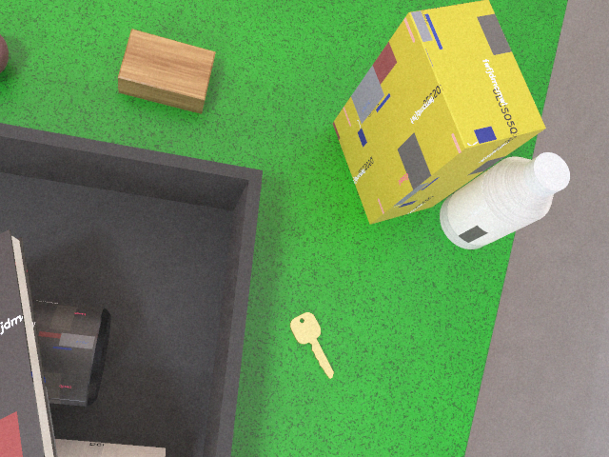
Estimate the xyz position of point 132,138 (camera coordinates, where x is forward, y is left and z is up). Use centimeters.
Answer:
(50.4, 14.2, 7.4)

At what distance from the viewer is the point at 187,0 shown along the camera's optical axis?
0.554 m

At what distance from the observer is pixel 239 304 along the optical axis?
1.352 feet

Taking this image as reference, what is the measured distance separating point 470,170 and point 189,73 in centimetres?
23.8

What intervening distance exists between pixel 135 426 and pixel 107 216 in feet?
0.524

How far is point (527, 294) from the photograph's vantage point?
106.3 cm

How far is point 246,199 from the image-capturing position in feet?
1.426

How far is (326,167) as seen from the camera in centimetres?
54.3

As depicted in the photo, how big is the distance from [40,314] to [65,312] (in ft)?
0.049

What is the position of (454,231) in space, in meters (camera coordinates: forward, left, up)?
(0.542, -0.132, -0.003)

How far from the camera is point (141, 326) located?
461 millimetres

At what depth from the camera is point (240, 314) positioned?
16.15 inches

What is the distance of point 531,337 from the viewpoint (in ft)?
3.280

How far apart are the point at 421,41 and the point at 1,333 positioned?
306 millimetres

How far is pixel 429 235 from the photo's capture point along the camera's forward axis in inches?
21.68

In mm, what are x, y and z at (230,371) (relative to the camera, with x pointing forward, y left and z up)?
(398, 48, -93)
